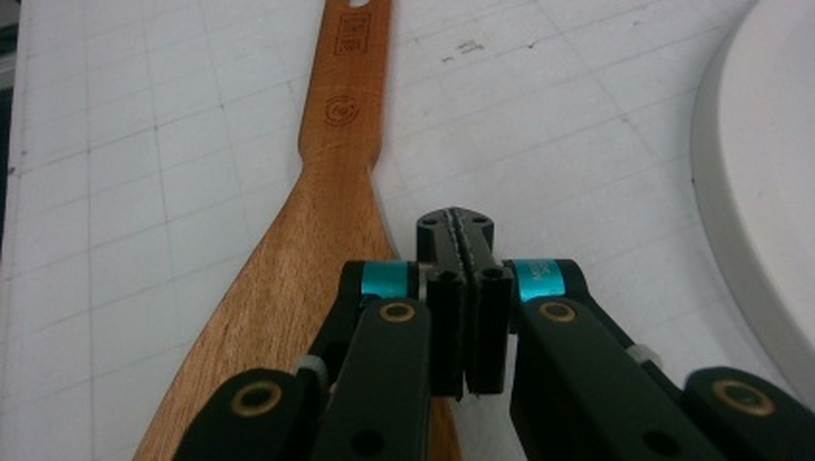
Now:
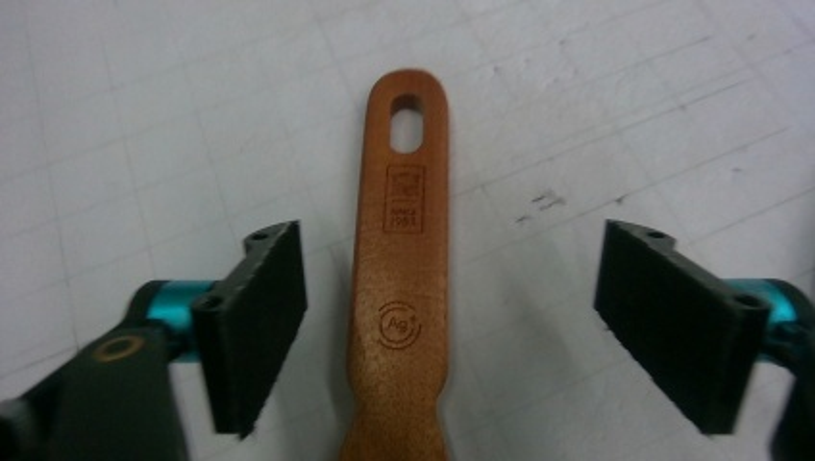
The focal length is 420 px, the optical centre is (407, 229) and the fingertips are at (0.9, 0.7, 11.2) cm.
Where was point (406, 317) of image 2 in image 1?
[347, 105]
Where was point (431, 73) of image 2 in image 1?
out of view
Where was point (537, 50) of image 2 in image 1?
out of view
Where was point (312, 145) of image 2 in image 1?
[288, 16]
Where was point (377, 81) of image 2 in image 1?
out of view
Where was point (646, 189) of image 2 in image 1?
[555, 37]
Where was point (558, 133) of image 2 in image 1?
[483, 3]
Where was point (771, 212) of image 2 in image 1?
[664, 49]
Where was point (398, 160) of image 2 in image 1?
[350, 11]
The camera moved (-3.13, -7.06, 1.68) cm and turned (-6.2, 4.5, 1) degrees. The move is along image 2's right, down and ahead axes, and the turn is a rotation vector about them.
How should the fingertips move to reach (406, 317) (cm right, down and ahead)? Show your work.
In image 1: (347, 105)
Lens distortion: small
With the camera's turn undone = (347, 105) rotated by (6.2, -4.5, -1) degrees = (307, 53)
Shift in y = 53 - 317 = -264 px
Pixels from centre = 53 - 229 = -176 px
Depth = (focal length × move down - pixels from centre × move ahead) / shift = (420 × (-7.06) - (-176) × 1.68) / (-264) = (-2965.2 - (-295.68)) / (-264) = -2669.52 / (-264) = 10.1 cm
Right of the camera = (x - centre x) × depth / focal length = (406 - 407) × 10.1 / 420 = 0.0 cm
Down from the camera = (y - centre y) × depth / focal length = (317 - 229) × 10.1 / 420 = 2.1 cm
From the fingertips = (right, down, depth) - fingertips = (0.0, 2.1, 10.1) - (0.9, 0.7, 11.2) = (-0.9, 1.4, -1.1) cm
Would closing now pinch that exact spot? maybe
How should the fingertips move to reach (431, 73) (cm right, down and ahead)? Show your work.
In image 1: out of view, so can't triangulate
Depth by eye ≈ 12.7 cm
Right of the camera = (x - centre x) × depth / focal length = (431 - 407) × 12.7 / 420 = 0.7 cm
Down from the camera = (y - centre y) × depth / focal length = (73 - 229) × 12.7 / 420 = -4.7 cm
From the fingertips = (right, down, depth) - fingertips = (0.7, -4.7, 12.7) - (0.9, 0.7, 11.2) = (-0.2, -5.4, 1.5) cm
Would closing now pinch that exact spot? no
